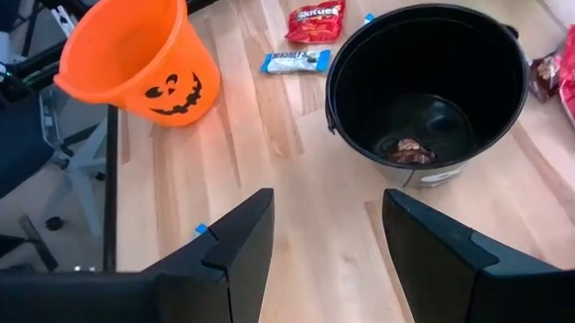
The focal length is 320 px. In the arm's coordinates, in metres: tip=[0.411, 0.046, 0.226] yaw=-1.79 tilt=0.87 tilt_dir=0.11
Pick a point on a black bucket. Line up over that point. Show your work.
Black bucket: pixel (428, 83)
Where the gripper would land: (403, 270)
Gap right in the picture ≈ 0.051 m
Gap up in the picture ≈ 0.186 m
Picture right, in the arm's axes = (cos(yaw), sin(yaw)) = (cos(-1.79), sin(-1.79)) = (-0.217, -0.976)
Picture up, in the arm's axes = (-sin(yaw), cos(yaw)) = (0.976, -0.217)
Move = gap right × picture right + gap up × picture up = 0.051 × (-0.217, -0.976) + 0.186 × (0.976, -0.217) = (0.170, -0.090) m
New position = tip + move = (0.411, 0.046) + (0.170, -0.090) = (0.581, -0.044) m
Distance to move = √(0.170² + (-0.090)²) = 0.192 m
Lined up before moving (within 0.02 m)? 0.192 ≥ 0.02, so no
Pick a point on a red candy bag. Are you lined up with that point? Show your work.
Red candy bag: pixel (315, 21)
Where the gripper would land: (403, 270)
Gap right in the picture ≈ -0.075 m
Gap up in the picture ≈ 0.322 m
Picture right, in the arm's axes = (cos(yaw), sin(yaw)) = (cos(-1.79), sin(-1.79)) = (-0.217, -0.976)
Picture up, in the arm's axes = (-sin(yaw), cos(yaw)) = (0.976, -0.217)
Move = gap right × picture right + gap up × picture up = -0.075 × (-0.217, -0.976) + 0.322 × (0.976, -0.217) = (0.331, 0.003) m
New position = tip + move = (0.411, 0.046) + (0.331, 0.003) = (0.742, 0.049) m
Distance to move = √(0.331² + 0.003²) = 0.331 m
Lined up (within 0.02 m)? 0.331 ≥ 0.02, so no
